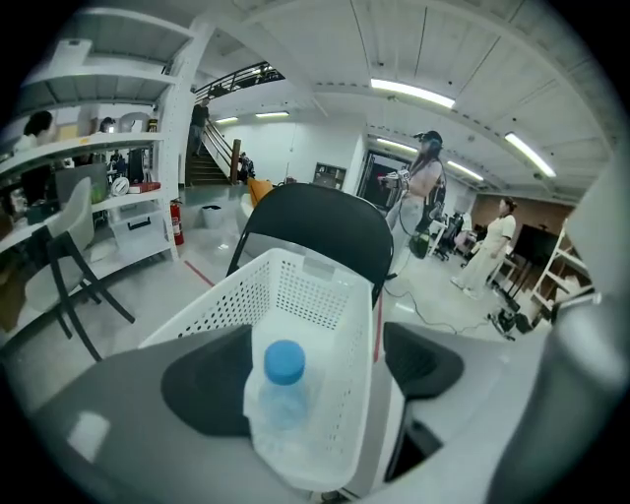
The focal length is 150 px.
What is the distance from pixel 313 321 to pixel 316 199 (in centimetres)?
35.7

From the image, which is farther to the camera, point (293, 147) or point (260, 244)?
point (293, 147)

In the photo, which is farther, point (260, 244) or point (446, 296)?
point (446, 296)

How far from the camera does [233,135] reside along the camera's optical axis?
4.093m

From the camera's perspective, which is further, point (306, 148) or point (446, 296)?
point (306, 148)

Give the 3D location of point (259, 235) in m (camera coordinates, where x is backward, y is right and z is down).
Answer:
(-0.454, -0.192, -0.052)

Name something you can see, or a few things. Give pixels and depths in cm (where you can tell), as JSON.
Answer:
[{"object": "white perforated basket", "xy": [295, 295], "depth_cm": 40.1}, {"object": "blue cap", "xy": [284, 362]}]

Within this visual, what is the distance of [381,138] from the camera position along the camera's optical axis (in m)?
3.517

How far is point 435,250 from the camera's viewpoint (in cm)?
308.0

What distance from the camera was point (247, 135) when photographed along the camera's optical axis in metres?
3.983

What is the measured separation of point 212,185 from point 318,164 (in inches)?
116.30

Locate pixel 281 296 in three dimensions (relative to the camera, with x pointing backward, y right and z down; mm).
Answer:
(-417, -112, 131)

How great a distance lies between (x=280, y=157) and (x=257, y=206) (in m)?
4.629

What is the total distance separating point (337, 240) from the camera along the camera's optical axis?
1.284 feet

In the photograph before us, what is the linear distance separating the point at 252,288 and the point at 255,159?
5393mm

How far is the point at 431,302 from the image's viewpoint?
1.362m

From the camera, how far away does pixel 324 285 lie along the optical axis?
36.7cm

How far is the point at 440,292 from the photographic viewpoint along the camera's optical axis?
5.184 feet
